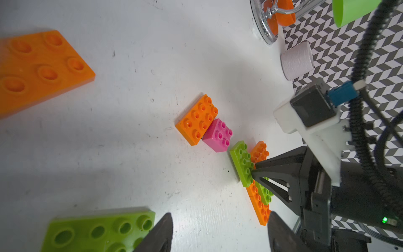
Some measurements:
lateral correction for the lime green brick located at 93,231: left
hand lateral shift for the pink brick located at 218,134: right by 9 mm
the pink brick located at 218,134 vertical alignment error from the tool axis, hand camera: up by 3 mm
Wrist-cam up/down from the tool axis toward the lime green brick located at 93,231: down
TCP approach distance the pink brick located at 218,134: 101 mm
